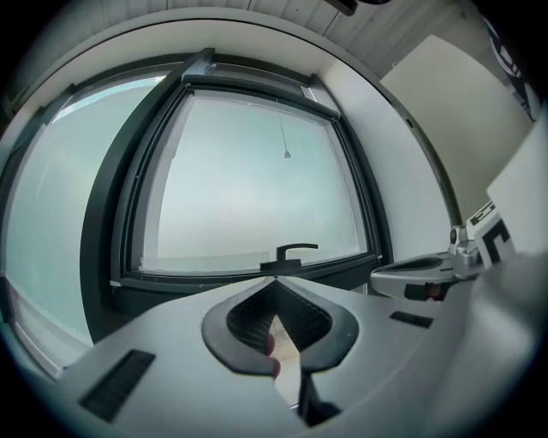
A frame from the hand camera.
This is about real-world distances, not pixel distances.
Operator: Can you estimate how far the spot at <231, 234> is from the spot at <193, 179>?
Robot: 8.1 inches
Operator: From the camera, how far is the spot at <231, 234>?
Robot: 13.7 inches
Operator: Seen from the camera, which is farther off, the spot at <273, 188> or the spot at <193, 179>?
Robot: The spot at <273, 188>
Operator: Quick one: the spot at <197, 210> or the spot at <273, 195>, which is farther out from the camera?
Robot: The spot at <273, 195>
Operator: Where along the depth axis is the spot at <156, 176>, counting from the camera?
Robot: 11.9 inches
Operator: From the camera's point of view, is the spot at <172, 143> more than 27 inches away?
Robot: No
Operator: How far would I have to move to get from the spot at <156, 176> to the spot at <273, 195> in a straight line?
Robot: 15.0 inches
